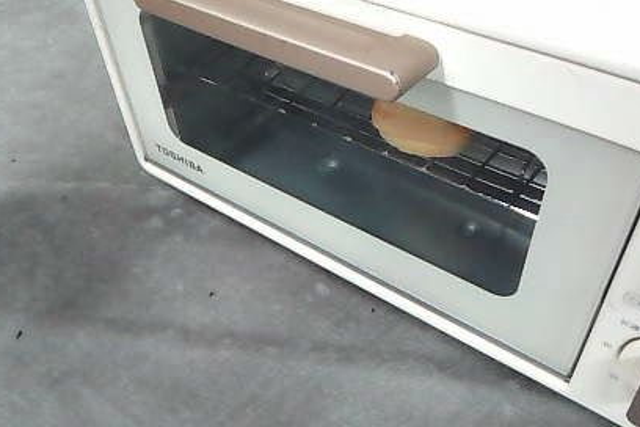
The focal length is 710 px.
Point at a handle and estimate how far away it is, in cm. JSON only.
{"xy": [377, 65], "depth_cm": 25.0}
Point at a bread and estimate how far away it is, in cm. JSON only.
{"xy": [413, 129], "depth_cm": 33.1}
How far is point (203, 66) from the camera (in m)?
0.446
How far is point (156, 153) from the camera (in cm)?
47.9
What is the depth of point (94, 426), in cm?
39.9
